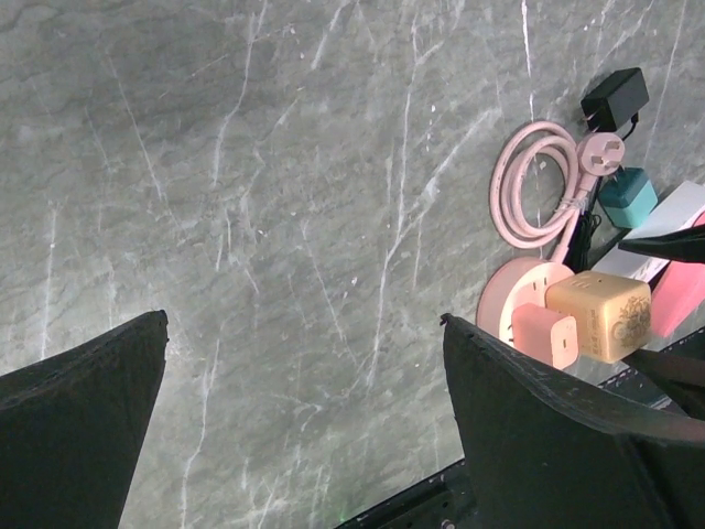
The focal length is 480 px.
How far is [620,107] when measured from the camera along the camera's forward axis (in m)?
0.426

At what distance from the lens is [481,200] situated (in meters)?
0.409

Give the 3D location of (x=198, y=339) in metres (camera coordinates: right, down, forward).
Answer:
(-0.106, 0.052, 0.320)

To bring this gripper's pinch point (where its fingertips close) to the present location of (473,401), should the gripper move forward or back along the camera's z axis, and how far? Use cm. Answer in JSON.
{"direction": "back", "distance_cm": 2.8}

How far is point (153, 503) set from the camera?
0.328m

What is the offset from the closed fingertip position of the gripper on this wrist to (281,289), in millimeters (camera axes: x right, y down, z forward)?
(-36, -1, 192)

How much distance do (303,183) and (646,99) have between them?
0.327 metres

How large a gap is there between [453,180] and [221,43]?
0.667 feet

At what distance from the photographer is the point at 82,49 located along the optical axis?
10.10 inches

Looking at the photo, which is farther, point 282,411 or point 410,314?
point 410,314

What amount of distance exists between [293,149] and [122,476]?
0.249 m

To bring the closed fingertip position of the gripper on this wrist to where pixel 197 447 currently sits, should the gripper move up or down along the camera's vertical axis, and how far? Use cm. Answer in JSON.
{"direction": "down", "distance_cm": 11.4}

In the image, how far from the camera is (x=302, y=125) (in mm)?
324

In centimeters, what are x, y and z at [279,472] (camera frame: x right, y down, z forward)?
(-5.8, 16.4, 37.1)

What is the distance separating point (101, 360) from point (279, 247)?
23.4 centimetres

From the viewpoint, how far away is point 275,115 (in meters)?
0.314

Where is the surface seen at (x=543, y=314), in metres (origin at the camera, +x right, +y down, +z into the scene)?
(0.154, 0.041, 0.394)

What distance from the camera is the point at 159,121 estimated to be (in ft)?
0.925

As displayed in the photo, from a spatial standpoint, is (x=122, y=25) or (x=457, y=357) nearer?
(x=457, y=357)

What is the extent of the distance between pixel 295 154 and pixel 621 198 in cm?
31.6

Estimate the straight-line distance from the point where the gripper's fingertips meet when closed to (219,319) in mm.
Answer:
192

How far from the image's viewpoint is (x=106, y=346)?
0.347 ft

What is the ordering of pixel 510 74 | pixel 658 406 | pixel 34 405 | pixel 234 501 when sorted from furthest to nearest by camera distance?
pixel 658 406 > pixel 510 74 > pixel 234 501 > pixel 34 405

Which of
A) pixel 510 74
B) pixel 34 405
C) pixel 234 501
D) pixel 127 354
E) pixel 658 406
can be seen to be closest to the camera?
pixel 34 405

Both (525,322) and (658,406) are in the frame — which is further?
(658,406)

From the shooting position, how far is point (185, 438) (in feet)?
1.080
